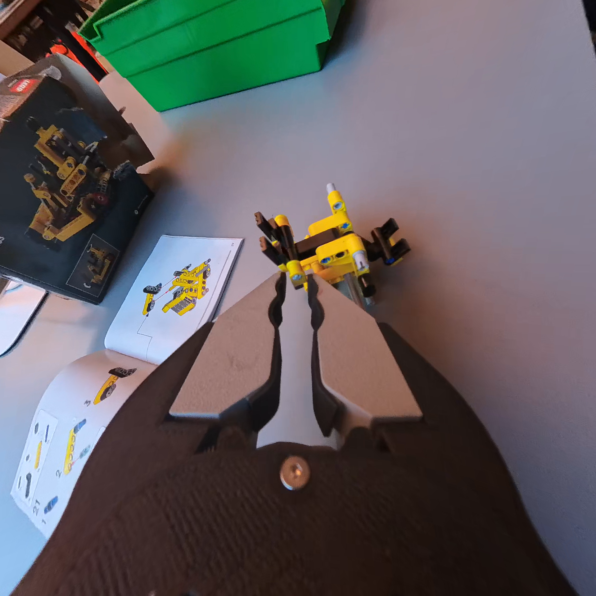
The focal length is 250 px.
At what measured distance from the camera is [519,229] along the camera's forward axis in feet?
0.492

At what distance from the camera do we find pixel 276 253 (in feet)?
0.427

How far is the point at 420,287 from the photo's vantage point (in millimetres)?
157

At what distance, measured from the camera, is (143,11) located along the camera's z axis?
26.0cm

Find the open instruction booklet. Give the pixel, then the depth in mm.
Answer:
(180, 290), 221 mm

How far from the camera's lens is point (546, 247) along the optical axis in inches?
5.57

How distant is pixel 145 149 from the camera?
0.984 ft

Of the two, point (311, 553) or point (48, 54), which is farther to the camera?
point (48, 54)

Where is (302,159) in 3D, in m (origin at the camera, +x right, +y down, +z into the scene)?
(0.004, -0.132, 0.238)

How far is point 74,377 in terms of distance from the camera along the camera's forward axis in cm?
18.7

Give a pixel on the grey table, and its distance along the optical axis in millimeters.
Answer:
(451,145), 188 millimeters

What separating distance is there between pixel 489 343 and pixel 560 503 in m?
0.068

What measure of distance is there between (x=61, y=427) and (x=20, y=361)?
0.160m

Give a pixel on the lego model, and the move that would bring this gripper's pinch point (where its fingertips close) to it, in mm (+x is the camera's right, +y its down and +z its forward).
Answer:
(332, 248), offset (18, -10, -26)

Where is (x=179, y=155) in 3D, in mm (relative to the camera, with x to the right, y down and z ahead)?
(-149, -180, 315)

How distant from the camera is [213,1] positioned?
0.789 feet

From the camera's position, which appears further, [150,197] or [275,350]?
[150,197]

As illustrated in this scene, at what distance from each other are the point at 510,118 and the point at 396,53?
145 mm

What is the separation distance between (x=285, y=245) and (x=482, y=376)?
0.402 ft

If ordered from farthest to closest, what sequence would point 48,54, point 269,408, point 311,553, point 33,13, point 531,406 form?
1. point 48,54
2. point 33,13
3. point 531,406
4. point 269,408
5. point 311,553
